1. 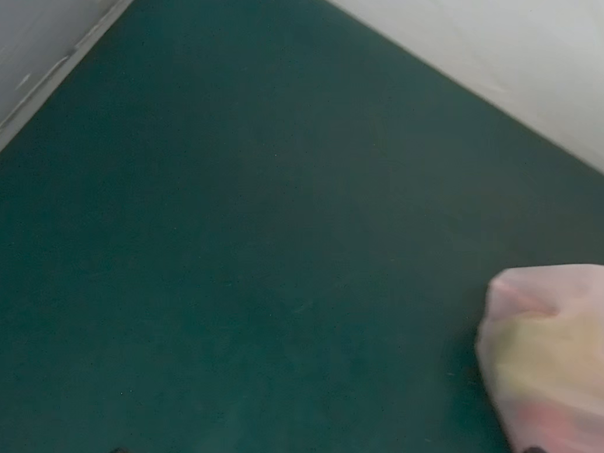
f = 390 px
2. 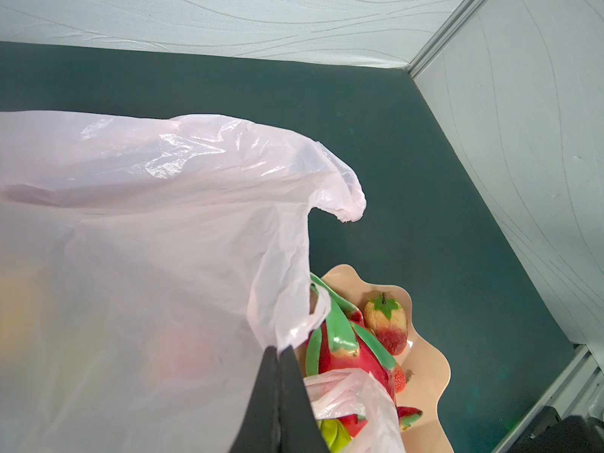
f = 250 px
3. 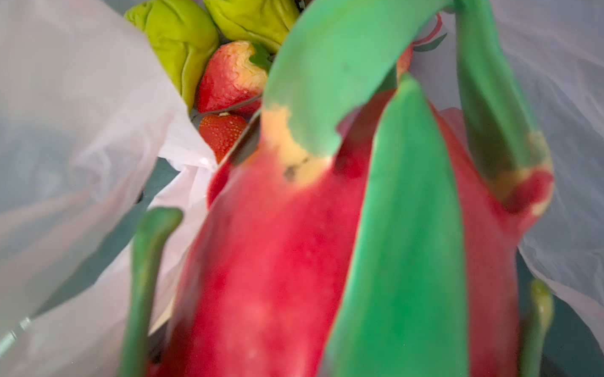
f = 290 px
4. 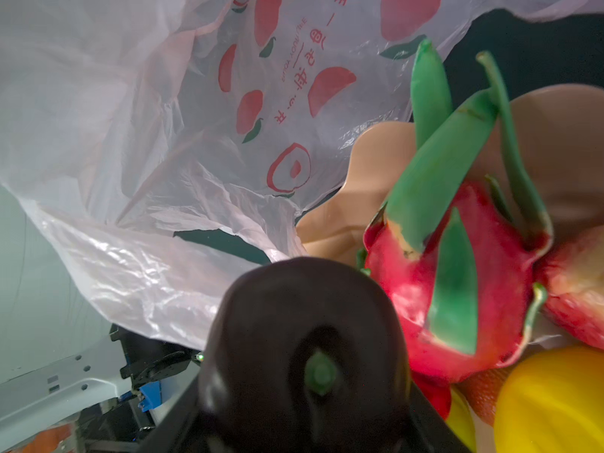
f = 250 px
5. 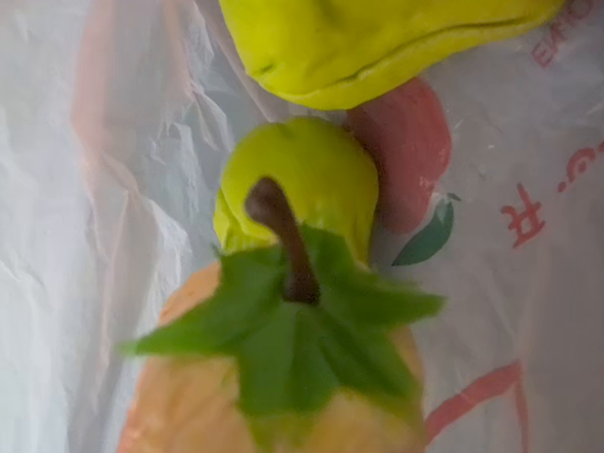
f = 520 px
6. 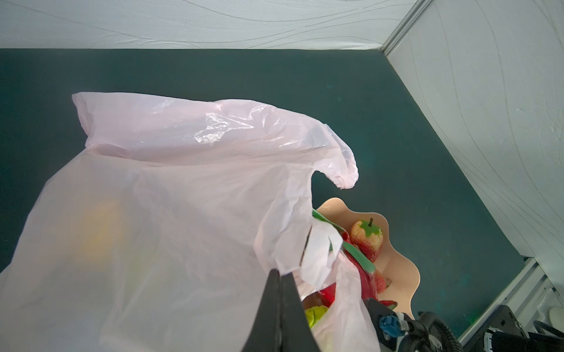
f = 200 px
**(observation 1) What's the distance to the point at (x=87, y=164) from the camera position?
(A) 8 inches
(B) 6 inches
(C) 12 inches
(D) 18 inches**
C

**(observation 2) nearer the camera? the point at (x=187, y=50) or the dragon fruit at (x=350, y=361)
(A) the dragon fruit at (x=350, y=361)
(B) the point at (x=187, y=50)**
A

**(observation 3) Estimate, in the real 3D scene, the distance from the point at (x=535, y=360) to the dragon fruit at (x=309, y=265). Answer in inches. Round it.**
2 inches

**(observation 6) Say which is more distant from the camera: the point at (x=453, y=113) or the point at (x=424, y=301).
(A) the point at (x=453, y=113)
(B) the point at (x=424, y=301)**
A

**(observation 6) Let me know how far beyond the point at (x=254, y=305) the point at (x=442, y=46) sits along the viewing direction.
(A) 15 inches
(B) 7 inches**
A

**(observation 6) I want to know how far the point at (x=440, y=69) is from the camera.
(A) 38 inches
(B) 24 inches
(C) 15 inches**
B

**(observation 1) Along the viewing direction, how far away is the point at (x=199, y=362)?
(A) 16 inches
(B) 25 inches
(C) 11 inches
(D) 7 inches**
C

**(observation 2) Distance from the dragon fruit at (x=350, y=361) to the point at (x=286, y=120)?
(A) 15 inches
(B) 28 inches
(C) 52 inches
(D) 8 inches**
A

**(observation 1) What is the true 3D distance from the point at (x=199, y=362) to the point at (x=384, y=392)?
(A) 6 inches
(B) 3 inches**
A

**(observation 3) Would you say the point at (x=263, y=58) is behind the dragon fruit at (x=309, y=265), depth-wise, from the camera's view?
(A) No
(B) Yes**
B

